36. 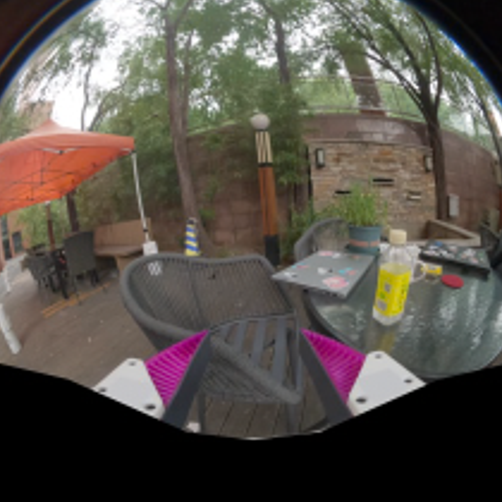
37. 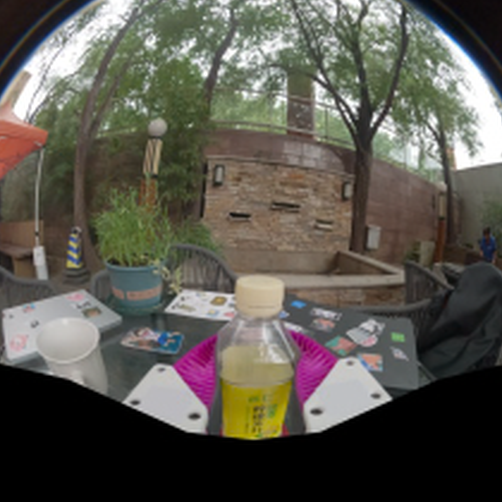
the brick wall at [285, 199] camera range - 10.5 feet
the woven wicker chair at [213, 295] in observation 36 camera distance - 3.2 feet
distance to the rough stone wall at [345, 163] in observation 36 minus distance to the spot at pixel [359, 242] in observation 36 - 7.5 feet
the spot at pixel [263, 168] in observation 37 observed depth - 10.2 feet
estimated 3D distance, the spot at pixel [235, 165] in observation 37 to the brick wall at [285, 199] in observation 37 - 3.1 feet
